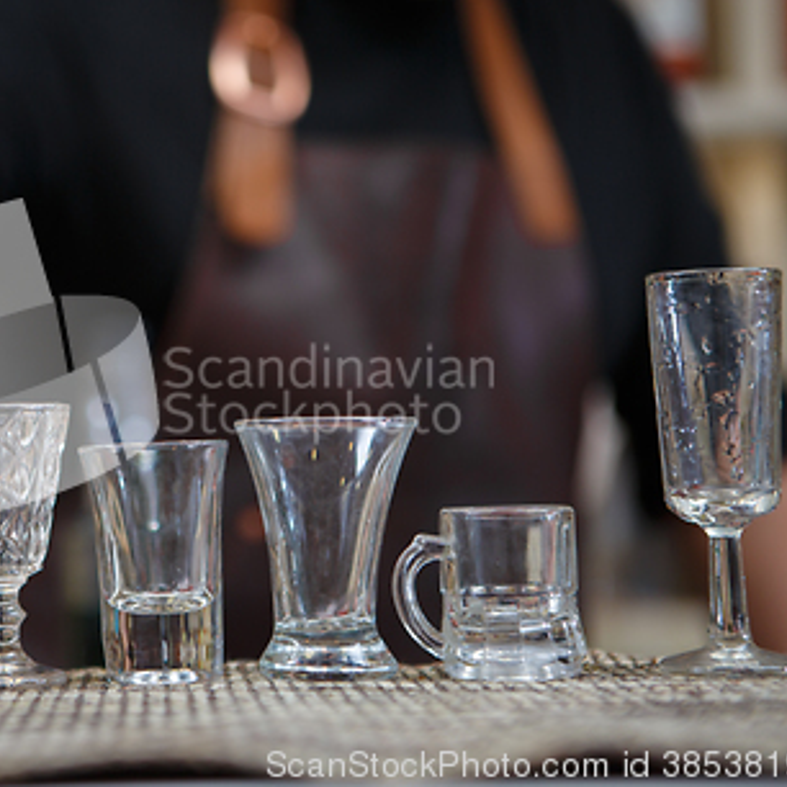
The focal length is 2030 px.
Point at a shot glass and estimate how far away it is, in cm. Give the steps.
Pixel: (325, 538)
Edges: (325, 677), (327, 417)
Apparent span = sqrt((327 - 325)^2 + (677 - 417)^2) = 260 px
Physical span ≈ 7.6 cm
Depth = focal length * physical span / apparent span = 2030 * 7.6 / 260 = 59.3 cm
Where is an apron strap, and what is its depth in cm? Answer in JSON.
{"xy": [518, 117], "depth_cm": 104.5}
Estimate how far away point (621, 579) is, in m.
1.371
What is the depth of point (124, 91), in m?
1.002
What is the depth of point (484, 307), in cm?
100.5
